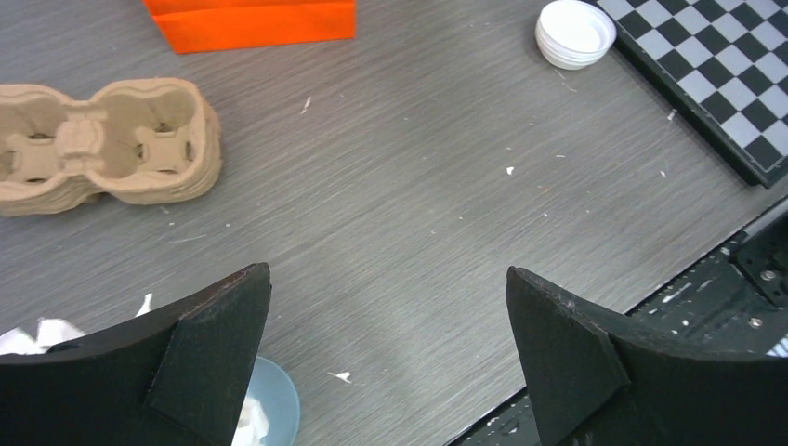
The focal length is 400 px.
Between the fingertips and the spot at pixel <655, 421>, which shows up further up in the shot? the fingertips
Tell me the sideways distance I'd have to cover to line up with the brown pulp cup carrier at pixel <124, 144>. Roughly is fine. left: 24 cm
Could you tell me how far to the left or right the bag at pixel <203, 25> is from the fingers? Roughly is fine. left: 20 cm
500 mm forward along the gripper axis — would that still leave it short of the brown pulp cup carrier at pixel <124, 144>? nope
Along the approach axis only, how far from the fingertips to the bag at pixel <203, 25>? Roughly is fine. 36 cm
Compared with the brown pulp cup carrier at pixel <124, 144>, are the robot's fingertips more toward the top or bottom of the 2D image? bottom
